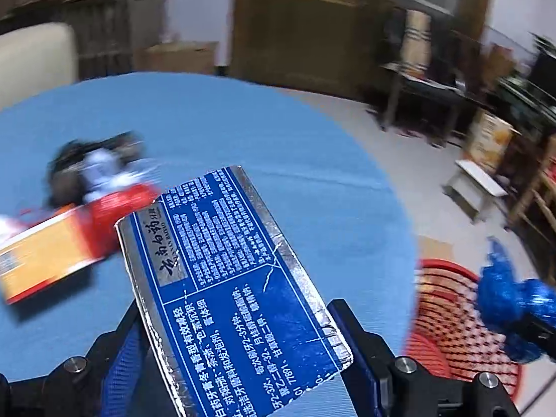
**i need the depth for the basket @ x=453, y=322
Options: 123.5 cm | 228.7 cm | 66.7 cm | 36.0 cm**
36.0 cm

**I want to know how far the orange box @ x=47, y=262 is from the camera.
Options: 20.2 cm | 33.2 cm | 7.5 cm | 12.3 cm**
20.2 cm

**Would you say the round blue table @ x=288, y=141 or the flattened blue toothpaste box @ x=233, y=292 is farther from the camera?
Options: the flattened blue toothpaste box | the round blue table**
the round blue table

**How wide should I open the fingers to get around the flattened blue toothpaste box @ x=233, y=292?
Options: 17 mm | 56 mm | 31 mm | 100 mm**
56 mm

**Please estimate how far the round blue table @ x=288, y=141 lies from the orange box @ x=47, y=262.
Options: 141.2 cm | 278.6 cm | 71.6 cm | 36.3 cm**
36.3 cm

